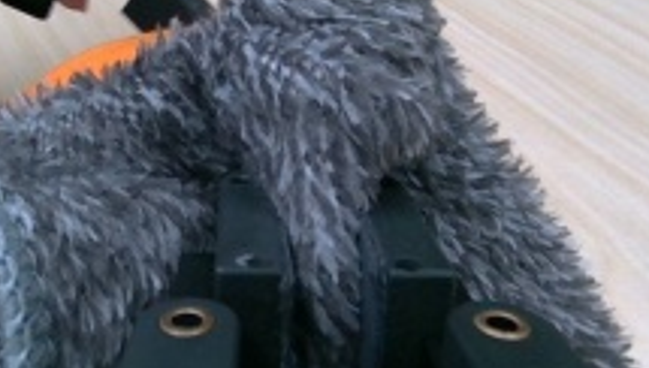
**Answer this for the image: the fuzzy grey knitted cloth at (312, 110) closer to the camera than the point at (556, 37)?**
yep

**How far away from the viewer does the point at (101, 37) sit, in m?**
About 0.322m from the camera.

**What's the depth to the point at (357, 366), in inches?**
Depth: 3.3in.

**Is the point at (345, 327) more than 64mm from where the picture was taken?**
yep

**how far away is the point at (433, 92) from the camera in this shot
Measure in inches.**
3.8in from the camera.

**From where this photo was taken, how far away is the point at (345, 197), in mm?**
88mm or so.

